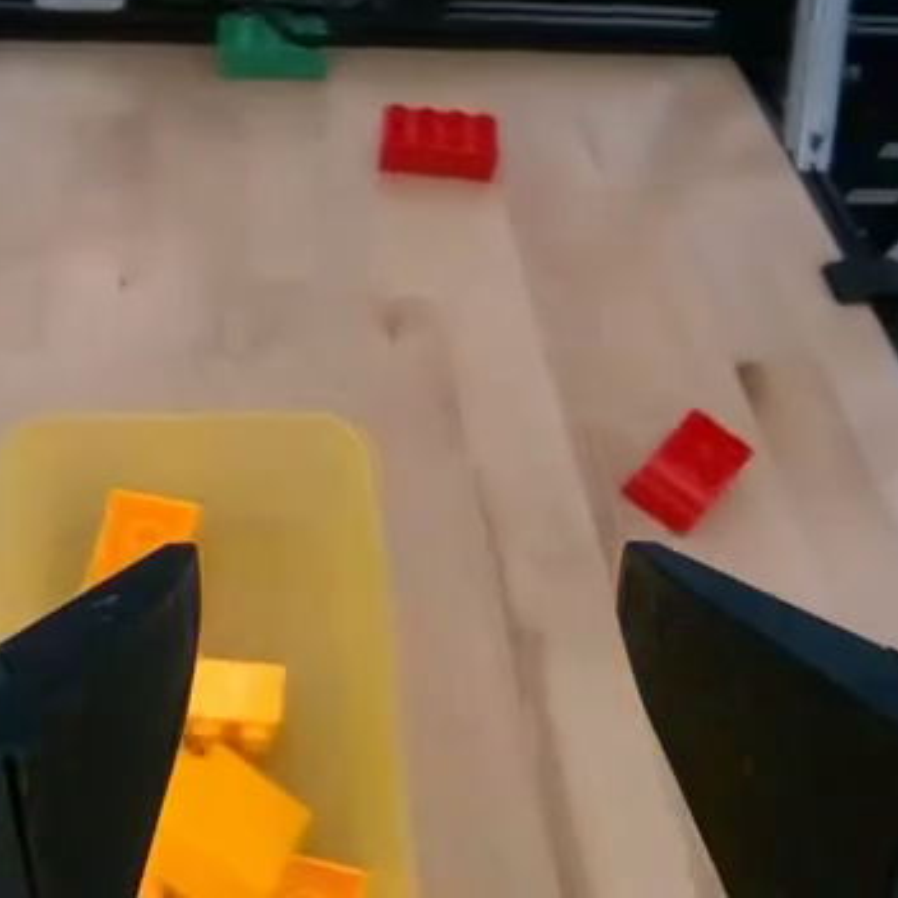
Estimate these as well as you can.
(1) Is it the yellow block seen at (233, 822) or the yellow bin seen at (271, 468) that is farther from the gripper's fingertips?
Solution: the yellow bin
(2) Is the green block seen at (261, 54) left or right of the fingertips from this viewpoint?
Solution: left
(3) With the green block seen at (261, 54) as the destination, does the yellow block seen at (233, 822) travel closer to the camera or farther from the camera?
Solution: farther
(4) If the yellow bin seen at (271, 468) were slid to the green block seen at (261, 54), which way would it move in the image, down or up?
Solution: up
